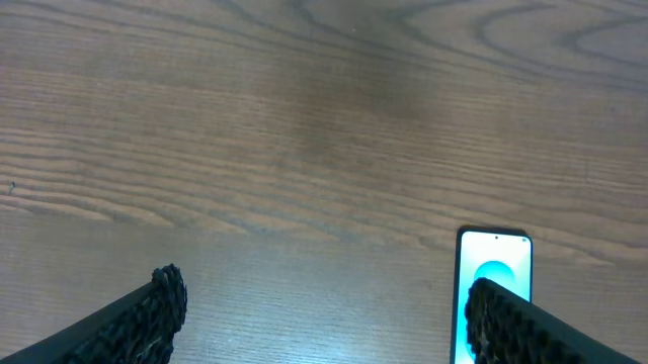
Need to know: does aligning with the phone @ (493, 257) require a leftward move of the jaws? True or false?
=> False
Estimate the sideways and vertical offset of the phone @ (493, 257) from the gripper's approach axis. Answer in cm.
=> 16.6 cm to the right, 13.8 cm down
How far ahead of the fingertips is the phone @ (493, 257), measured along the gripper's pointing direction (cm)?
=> 18.9 cm
